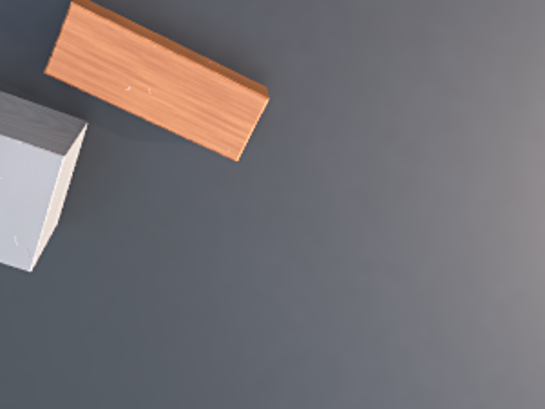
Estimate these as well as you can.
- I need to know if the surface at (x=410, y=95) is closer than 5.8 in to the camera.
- no
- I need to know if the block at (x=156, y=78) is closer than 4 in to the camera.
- no
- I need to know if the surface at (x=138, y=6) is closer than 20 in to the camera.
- yes
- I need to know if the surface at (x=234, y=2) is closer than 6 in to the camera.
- no
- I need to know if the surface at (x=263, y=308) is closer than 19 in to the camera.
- yes
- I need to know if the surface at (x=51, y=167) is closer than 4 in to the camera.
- no
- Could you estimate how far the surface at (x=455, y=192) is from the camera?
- about 10.1 in
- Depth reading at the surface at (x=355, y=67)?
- about 9.4 in
